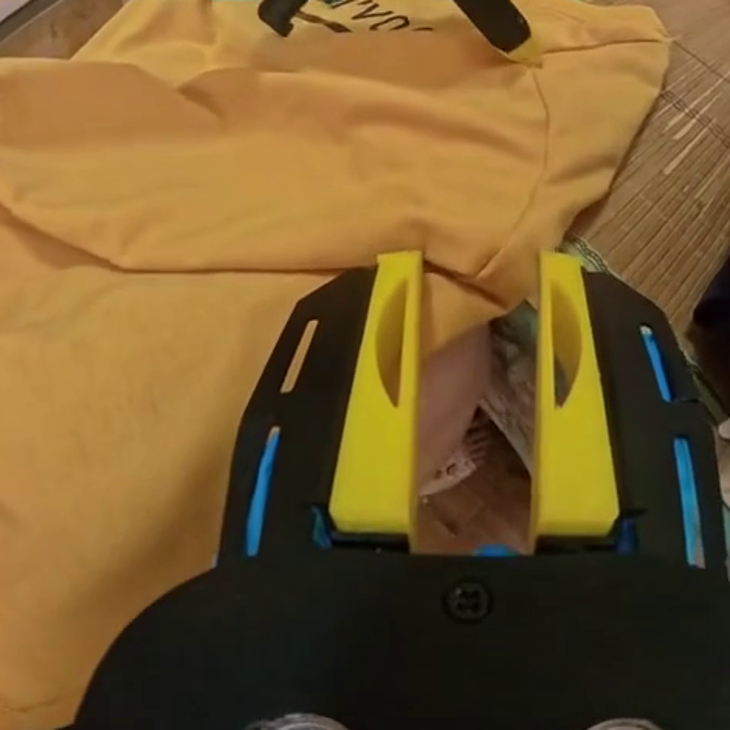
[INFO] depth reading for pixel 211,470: 16 centimetres
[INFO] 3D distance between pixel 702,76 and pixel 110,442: 50 centimetres
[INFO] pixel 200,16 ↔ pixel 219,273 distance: 29 centimetres
